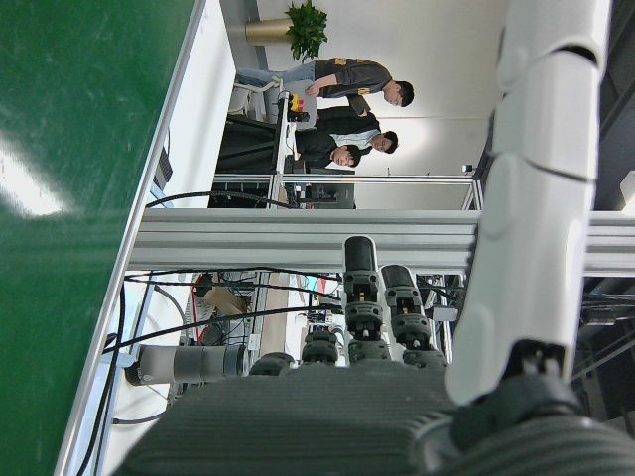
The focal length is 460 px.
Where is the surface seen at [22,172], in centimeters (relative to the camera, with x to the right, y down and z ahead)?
(-13.6, -3.2, 21.1)

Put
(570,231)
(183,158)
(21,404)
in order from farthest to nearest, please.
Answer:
(183,158)
(21,404)
(570,231)

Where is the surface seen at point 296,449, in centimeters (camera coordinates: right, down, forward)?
(-0.4, 3.4, 7.5)

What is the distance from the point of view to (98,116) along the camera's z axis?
0.903 ft

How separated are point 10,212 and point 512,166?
212mm

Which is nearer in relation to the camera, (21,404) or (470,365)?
(470,365)

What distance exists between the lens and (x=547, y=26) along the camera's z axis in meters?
0.077

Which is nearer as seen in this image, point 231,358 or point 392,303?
point 392,303

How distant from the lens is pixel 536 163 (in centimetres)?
7.2

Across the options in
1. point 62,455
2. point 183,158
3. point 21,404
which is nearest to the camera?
point 21,404

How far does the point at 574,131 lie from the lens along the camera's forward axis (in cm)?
7.2

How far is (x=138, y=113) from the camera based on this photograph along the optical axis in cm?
32.8

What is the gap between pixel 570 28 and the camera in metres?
0.076

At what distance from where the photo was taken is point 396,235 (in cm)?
44.5

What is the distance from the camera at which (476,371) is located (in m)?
0.072

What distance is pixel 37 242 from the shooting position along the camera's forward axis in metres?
0.221

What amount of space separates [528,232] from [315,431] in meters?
0.048

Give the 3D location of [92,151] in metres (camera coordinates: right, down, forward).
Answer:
(-0.133, -0.053, 0.269)

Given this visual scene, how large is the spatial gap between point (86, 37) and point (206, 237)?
0.754 feet

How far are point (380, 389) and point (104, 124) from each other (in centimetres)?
26.1

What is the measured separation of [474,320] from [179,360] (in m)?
0.897

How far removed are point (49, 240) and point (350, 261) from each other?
15.2 centimetres
